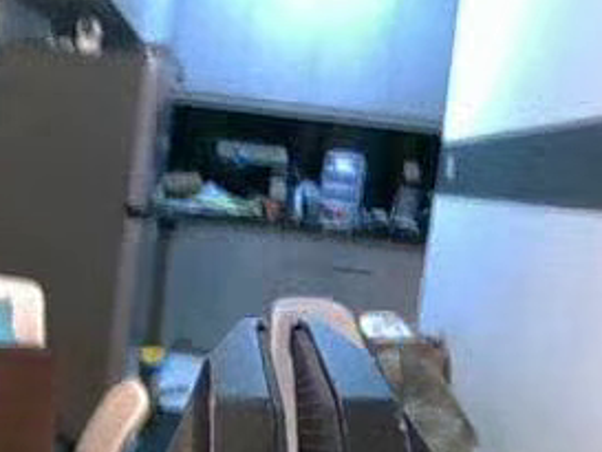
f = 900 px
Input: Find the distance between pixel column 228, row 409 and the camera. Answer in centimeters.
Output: around 8.6 centimeters
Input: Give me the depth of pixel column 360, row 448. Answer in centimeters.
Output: around 8.2 centimeters
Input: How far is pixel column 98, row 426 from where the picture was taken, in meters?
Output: around 0.944 meters
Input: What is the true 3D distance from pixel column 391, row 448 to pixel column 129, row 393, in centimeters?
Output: around 89.7 centimeters
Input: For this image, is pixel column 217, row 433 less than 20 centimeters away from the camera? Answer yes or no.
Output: yes
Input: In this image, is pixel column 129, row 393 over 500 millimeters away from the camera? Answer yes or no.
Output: yes
